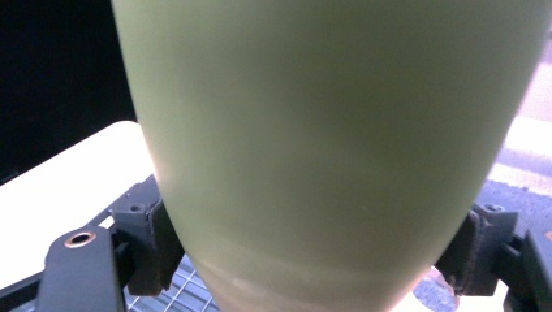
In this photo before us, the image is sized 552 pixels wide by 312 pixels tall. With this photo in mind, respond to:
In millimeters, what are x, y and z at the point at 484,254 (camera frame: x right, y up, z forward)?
(52, -24, 69)

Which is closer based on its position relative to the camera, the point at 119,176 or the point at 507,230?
the point at 507,230

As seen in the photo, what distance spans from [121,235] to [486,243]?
8.9 centimetres

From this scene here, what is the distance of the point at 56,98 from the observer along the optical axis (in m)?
1.007

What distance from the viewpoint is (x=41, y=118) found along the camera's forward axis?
978mm

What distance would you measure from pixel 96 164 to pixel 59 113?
31.14 inches

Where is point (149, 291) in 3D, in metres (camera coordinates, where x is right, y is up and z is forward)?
(-0.034, -0.037, 0.076)

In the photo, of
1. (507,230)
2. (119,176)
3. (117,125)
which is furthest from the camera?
(117,125)

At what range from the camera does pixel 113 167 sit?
43.6 centimetres

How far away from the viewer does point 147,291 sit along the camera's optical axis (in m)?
0.076

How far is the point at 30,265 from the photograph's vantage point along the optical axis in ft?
0.997

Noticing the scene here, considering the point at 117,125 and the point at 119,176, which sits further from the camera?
the point at 117,125

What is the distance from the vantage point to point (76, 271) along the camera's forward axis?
0.182ft

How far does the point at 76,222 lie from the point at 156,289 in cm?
35.4

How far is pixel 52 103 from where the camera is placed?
3.279 feet

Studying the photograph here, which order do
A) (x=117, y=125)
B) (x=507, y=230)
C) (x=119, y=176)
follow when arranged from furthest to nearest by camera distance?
(x=117, y=125)
(x=119, y=176)
(x=507, y=230)

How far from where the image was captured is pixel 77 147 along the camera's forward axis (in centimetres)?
47.6

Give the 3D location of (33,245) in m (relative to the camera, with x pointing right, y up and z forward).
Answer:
(-0.280, -0.103, 0.324)

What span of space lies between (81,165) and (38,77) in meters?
0.761

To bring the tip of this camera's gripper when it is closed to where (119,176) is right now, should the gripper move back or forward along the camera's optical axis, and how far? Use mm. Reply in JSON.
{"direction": "forward", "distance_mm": 308}

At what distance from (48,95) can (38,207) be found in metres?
0.828

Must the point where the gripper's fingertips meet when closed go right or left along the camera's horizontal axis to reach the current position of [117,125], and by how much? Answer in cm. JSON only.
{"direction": "left", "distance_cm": 30.6}

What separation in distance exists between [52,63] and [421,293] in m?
1.235

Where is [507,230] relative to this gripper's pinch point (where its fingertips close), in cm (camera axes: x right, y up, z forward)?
(4.7, -1.1, -4.5)

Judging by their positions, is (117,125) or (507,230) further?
(117,125)

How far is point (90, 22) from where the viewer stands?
1042mm
